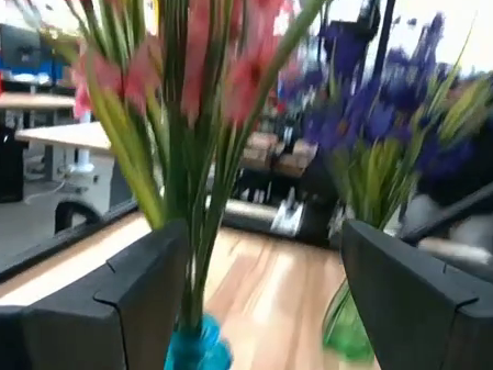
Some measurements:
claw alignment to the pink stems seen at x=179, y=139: left: 0.034 m and up: 0.018 m
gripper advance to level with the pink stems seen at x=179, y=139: 0.051 m
